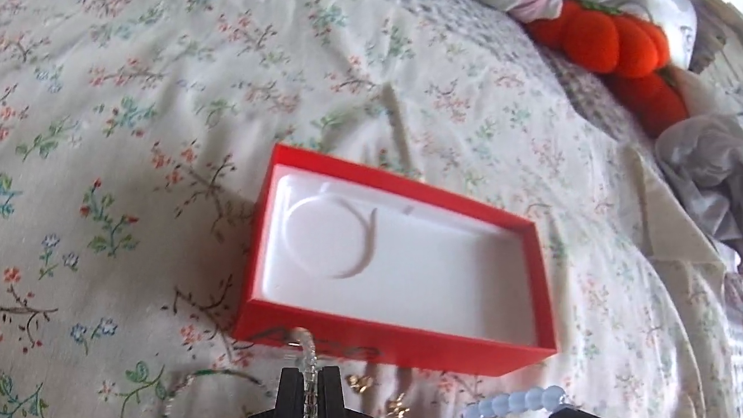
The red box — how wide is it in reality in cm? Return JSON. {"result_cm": 10.6}
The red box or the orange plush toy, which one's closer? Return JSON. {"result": "red box"}
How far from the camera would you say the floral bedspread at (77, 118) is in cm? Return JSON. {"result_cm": 23.1}
